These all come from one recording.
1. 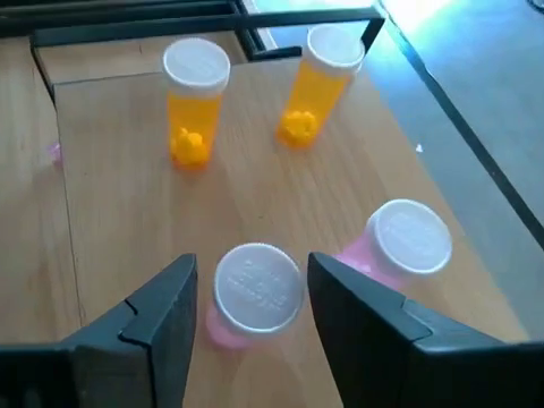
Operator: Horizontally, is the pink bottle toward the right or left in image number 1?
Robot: right
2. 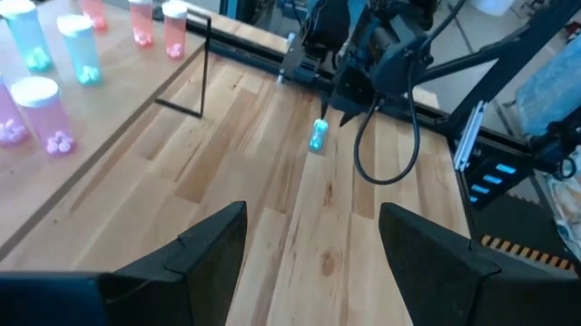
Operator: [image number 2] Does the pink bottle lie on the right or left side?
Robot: left
